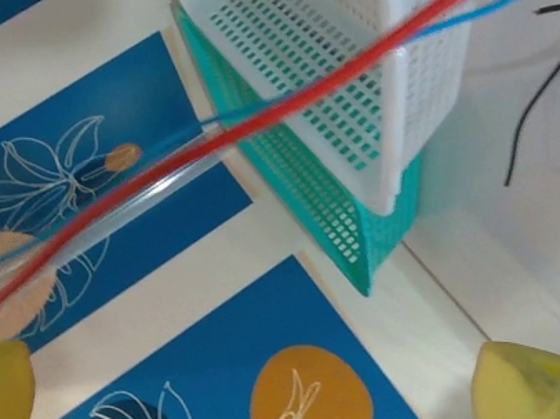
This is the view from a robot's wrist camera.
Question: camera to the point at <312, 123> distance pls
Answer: About 47.8 centimeters from the camera.

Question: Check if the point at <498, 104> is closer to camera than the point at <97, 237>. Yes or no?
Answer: Yes

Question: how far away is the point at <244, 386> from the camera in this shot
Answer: I'd estimate 76.9 centimeters.

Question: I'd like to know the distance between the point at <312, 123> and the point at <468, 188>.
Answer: About 16.0 centimeters.

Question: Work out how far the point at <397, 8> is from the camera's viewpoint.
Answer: About 23.6 centimeters from the camera.

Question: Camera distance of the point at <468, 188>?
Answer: About 51.3 centimeters.

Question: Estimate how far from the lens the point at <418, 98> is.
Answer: About 32.6 centimeters.

